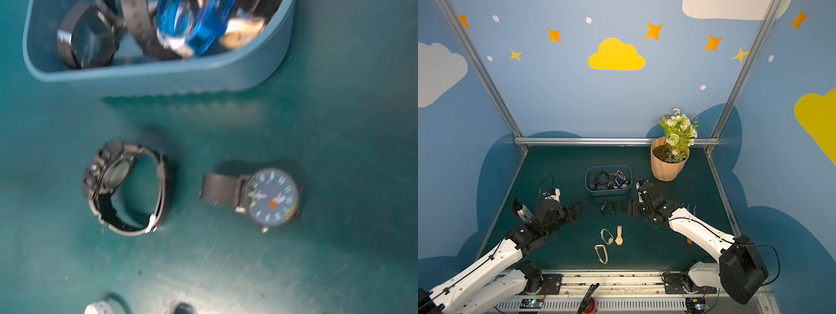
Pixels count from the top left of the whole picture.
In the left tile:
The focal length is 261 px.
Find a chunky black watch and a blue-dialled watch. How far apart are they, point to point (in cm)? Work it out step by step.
Chunky black watch: at (129, 187), depth ≈ 25.6 cm
Blue-dialled watch: at (271, 196), depth ≈ 18.9 cm
Gap in the image plane ≈ 12.1 cm
Depth gap = 25.6 − 18.9 = 6.7 cm
Total distance = √(gap in the image plane² + depth gap²) = √(12.1² + 6.7²) = 13.8 cm
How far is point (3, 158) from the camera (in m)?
0.336
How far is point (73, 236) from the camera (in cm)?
27.4
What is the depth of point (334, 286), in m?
0.180
